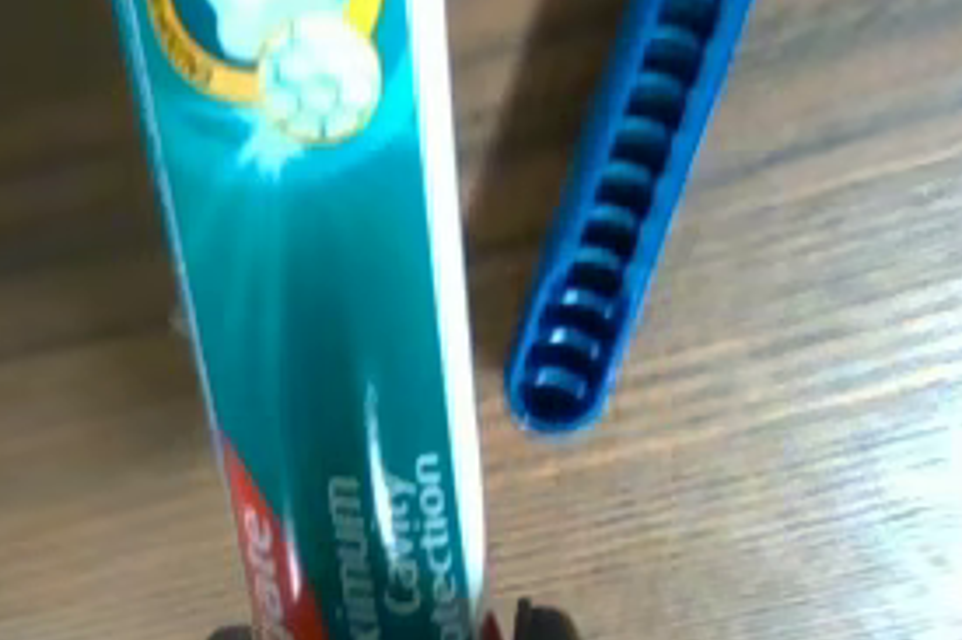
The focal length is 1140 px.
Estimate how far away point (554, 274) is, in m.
0.12
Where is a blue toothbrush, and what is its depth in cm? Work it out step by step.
Pixel: (673, 26)
Endpoints: (628, 10), (733, 49)
Size in the image = sqrt((733 - 628)^2 + (49 - 10)^2) = 112 px
Real size ≈ 1.1 cm
Depth = focal length * real size / size in the image = 1140 * 1.1 / 112 = 11.2 cm
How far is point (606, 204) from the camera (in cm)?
12.0
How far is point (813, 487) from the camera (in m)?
0.13
